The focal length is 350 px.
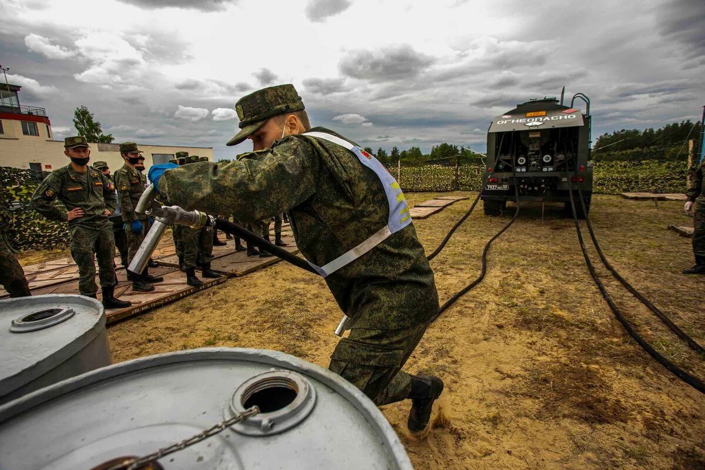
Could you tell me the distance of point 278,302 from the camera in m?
4.35

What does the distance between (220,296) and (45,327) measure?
3.17 m

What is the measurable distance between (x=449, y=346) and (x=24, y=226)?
9.55 meters

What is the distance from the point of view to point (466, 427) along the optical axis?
2.21 metres

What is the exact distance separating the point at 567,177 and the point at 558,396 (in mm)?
6385

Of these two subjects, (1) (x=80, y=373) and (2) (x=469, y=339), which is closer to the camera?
(1) (x=80, y=373)

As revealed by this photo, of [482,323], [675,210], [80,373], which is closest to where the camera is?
[80,373]

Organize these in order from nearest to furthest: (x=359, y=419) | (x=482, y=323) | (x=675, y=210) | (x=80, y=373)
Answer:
(x=359, y=419), (x=80, y=373), (x=482, y=323), (x=675, y=210)

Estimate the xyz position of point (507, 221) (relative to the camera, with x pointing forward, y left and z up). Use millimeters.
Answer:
(8445, -3766, 322)

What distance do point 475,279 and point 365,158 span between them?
3.69m

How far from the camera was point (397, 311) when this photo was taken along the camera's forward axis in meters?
1.50

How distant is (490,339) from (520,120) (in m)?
6.52

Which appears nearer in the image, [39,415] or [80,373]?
[39,415]

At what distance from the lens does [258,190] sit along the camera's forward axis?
45.4 inches

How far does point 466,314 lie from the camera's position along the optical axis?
12.1ft

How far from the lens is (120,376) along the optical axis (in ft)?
3.47

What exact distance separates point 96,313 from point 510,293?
4.04m

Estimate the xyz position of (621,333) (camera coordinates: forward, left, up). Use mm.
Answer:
(3162, -2454, -902)

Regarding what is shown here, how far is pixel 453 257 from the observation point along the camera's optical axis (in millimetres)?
5801

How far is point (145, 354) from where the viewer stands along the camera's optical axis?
10.5 ft

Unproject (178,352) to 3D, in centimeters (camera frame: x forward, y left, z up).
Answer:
(107, 53, -36)

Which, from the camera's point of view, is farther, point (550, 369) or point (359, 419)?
point (550, 369)

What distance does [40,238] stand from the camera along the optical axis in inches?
316
